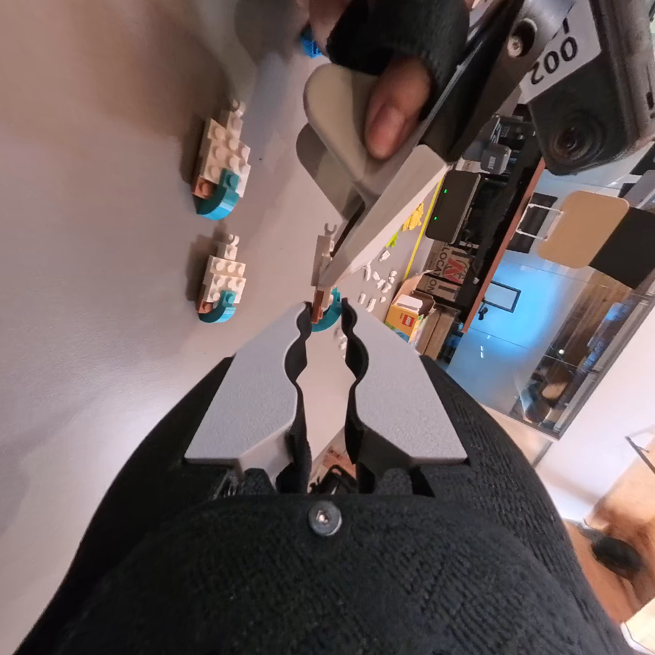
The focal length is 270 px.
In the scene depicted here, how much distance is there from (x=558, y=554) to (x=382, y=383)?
0.049 m

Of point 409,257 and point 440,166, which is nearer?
point 440,166

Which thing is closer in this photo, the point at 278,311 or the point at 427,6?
the point at 427,6

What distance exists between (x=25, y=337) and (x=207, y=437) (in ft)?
0.291

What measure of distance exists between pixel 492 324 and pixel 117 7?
4148mm

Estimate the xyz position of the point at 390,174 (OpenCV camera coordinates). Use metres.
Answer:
(0.025, -0.060, 0.108)

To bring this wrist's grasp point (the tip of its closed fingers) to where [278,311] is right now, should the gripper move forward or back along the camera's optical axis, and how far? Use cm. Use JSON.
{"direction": "forward", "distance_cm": 7.6}

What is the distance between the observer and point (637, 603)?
2774mm

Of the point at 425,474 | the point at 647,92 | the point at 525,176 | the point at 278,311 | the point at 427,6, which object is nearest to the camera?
the point at 425,474

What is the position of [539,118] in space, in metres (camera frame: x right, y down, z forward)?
(0.119, -0.117, 0.154)

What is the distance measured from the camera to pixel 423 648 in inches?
1.46

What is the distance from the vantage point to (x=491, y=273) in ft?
5.075

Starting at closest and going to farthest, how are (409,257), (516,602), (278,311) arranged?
(516,602), (278,311), (409,257)

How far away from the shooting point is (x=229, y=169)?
0.428ft

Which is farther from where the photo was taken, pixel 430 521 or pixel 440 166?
pixel 440 166

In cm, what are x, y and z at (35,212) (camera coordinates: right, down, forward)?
(-9.5, -3.8, 9.0)

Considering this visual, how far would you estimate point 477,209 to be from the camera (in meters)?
2.176

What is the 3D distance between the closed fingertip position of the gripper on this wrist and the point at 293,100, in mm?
120

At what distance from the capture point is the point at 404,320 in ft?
1.799

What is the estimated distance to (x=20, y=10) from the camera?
7.3 centimetres

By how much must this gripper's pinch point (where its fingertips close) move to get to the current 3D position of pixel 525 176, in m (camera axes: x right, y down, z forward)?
(1.064, -0.797, 1.325)

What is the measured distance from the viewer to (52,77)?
82 mm

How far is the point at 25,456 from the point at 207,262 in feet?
0.374

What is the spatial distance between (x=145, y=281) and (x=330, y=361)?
0.280 meters

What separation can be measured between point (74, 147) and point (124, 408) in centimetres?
11.7

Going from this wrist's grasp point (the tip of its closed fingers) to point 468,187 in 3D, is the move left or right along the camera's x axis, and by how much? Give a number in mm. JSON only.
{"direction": "right", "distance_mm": 266}

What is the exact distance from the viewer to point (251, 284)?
19.0 cm
